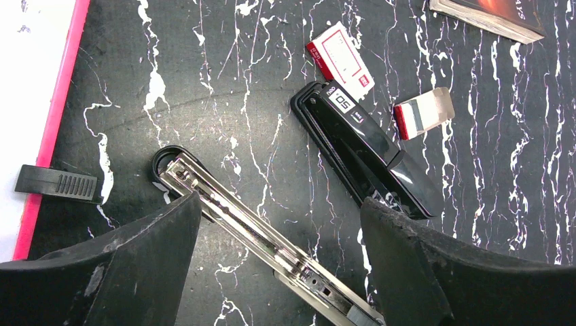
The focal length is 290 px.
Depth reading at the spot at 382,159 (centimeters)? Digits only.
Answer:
24
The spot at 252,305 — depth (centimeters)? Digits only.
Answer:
25
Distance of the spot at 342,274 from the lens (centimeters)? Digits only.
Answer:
29
